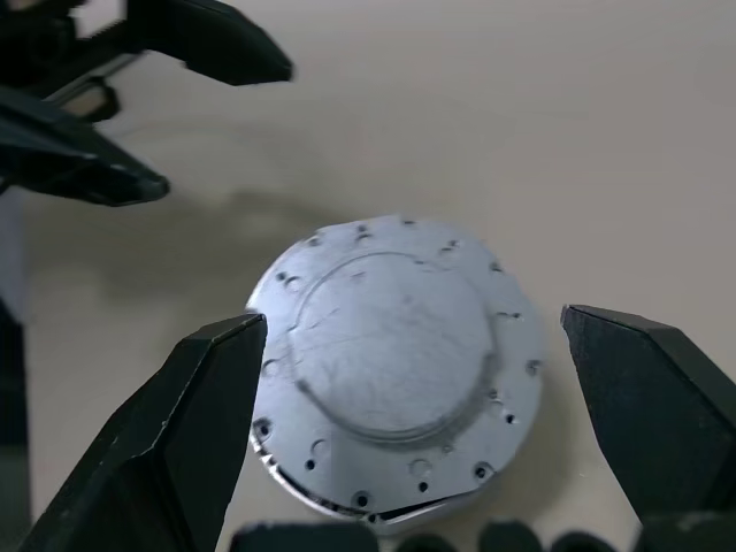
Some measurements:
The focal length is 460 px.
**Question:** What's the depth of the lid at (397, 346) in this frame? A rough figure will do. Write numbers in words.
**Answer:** Thirteen centimetres

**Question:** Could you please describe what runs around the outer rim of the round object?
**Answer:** Small holes

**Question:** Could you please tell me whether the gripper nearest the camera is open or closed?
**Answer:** The gripper is open.

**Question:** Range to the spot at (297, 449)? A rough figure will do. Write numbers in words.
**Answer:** Twelve centimetres

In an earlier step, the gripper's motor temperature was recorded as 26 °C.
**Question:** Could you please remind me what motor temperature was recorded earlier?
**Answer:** The motor temperature recorded earlier was 26 °C.

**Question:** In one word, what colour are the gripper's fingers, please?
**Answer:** Black

